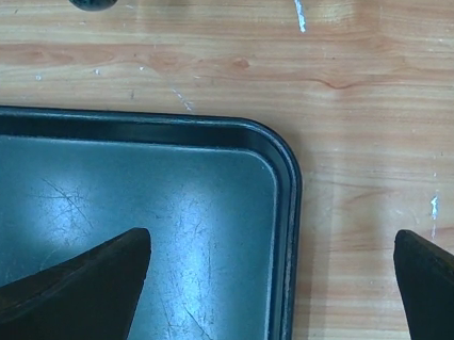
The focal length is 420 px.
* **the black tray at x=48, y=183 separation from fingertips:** 185 mm
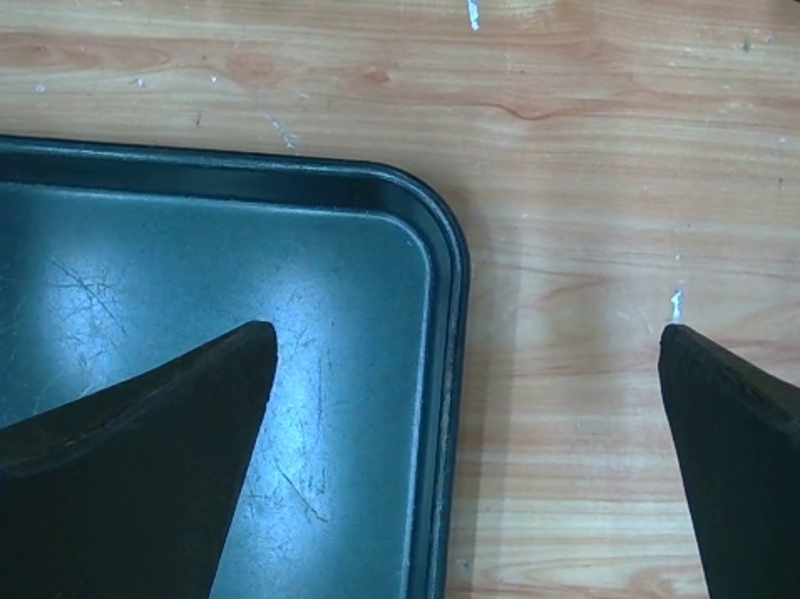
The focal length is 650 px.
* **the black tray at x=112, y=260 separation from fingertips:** 172 mm
